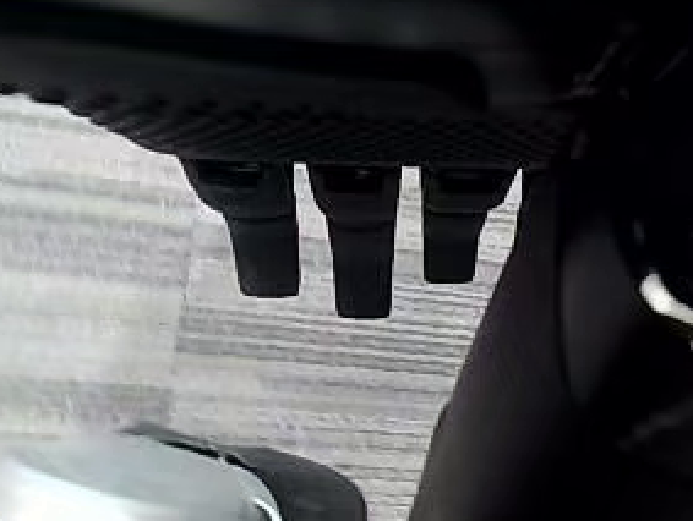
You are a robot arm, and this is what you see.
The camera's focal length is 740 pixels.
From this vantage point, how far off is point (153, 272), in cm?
The depth is 57.9 cm.
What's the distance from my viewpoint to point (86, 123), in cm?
I'd say 59.4 cm.
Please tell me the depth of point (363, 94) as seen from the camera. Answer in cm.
7.1 cm from the camera.
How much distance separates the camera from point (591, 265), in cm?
About 6.8 cm from the camera.
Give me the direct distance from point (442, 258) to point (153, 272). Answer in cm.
The distance is about 45.7 cm.
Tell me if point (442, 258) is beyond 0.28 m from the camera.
no
